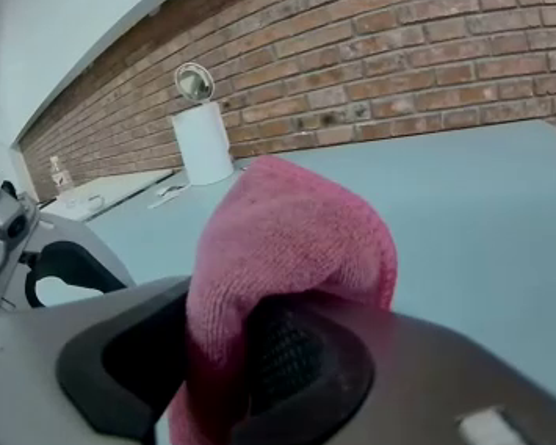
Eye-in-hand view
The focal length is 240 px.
1. In terms of depth, which comes first from the camera: the surface at column 168, row 79 or the cloth near column 295, row 229?
cloth near column 295, row 229
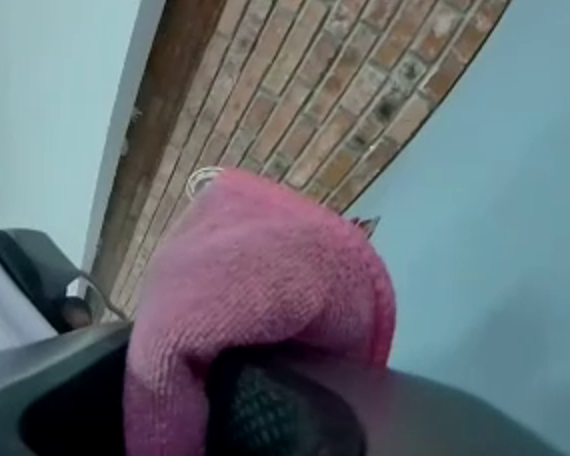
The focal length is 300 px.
2. In terms of depth, which comes first from the camera: the surface at column 37, row 43 or the surface at column 33, row 127?
surface at column 37, row 43
